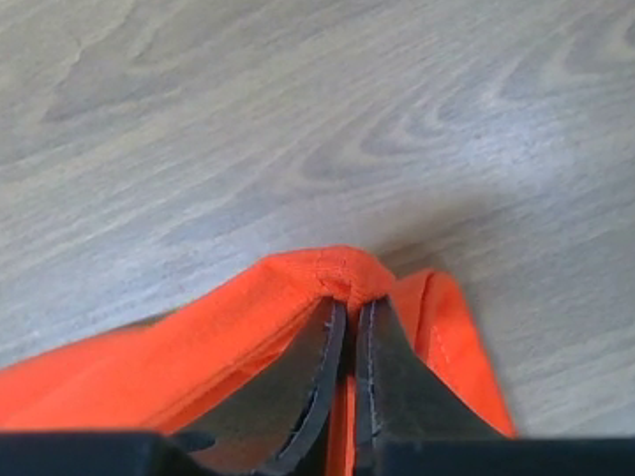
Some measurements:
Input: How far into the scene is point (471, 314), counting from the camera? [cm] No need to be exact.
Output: 24 centimetres
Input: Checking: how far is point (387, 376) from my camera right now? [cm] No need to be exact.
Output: 10 centimetres
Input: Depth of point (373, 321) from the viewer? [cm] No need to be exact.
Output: 12 centimetres
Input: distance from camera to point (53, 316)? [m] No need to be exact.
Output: 0.27 metres
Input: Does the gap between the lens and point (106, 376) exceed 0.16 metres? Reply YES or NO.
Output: YES
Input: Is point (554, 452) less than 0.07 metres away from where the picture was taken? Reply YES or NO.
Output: YES
